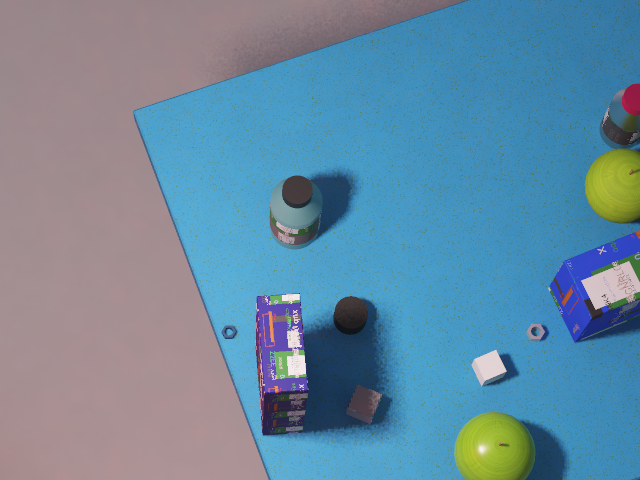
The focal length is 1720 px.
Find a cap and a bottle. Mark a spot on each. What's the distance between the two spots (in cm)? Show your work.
Cap: at (350, 315), depth ~ 173.8 cm
Bottle: at (295, 212), depth ~ 170.0 cm
Gap in the image plane ~ 11.7 cm
Depth gap = 173.8 - 170.0 = 3.8 cm
Straight-line distance = sqrt(gap in the image plane**2 + depth gap**2) = sqrt(11.7**2 + 3.8**2) = 12.3 cm
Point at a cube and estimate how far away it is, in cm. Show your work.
Position in the image: (363, 404)
Edges: (357, 418), (370, 389)
Span in the image = sqrt((370 - 357)**2 + (418 - 389)**2) = 32 px
Actual span ~ 3.2 cm
Distance = focal length * actual span / span in the image = 1720 * 3.2 / 32 = 172.0 cm
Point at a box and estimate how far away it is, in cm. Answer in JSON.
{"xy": [281, 363], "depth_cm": 155.4}
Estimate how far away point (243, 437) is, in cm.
258.8
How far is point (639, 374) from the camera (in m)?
1.756
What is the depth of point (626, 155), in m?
1.759
